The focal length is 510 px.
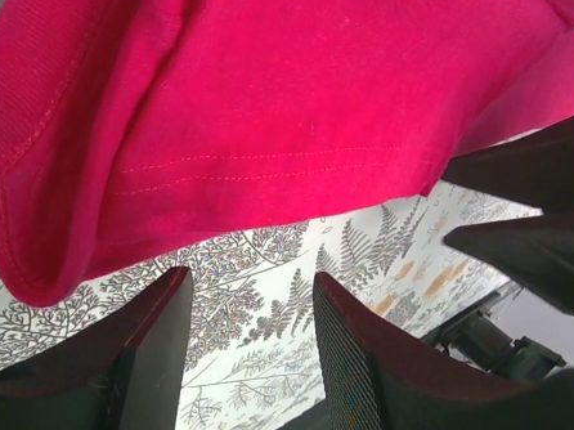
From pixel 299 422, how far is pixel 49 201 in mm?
391

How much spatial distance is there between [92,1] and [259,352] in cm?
22.8

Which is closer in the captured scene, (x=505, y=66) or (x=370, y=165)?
(x=370, y=165)

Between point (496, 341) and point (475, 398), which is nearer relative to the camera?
point (475, 398)

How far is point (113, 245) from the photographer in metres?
0.14

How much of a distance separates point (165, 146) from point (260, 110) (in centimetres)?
3.3

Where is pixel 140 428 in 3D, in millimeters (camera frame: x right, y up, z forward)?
(-25, -37, 86)

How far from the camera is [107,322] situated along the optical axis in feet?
0.32

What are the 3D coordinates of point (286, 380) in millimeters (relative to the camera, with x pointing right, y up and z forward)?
(-1, -117, 357)

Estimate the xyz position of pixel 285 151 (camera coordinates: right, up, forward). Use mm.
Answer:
(-1, 20, 162)

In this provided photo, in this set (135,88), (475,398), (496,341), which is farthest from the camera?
(496,341)

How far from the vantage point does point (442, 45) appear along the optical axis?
0.619ft

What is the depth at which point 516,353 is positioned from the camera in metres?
0.69

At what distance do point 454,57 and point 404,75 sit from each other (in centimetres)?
2.8

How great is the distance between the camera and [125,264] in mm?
145

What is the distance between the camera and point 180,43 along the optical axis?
0.349ft

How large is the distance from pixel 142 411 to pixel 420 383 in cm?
4.8

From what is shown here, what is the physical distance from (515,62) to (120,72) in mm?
190

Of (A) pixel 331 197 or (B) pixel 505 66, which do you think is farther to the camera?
(B) pixel 505 66

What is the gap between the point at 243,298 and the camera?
239mm

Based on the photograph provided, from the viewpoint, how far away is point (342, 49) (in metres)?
0.15

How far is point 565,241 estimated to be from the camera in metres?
0.23

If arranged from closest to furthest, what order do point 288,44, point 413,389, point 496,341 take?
1. point 413,389
2. point 288,44
3. point 496,341
